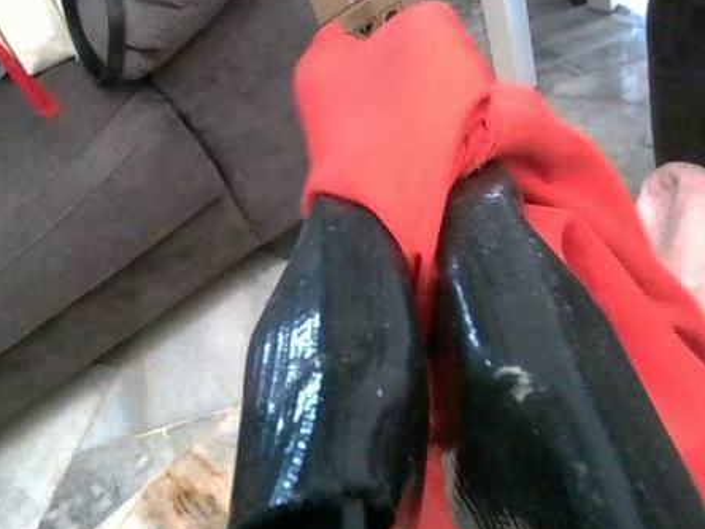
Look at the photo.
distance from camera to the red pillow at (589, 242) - 10.7 cm
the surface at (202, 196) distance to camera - 81.9 cm
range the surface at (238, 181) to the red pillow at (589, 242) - 77.2 cm
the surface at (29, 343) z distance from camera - 83.4 cm
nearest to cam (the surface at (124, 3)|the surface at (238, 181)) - The surface at (124, 3)
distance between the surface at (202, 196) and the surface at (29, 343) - 29.9 cm
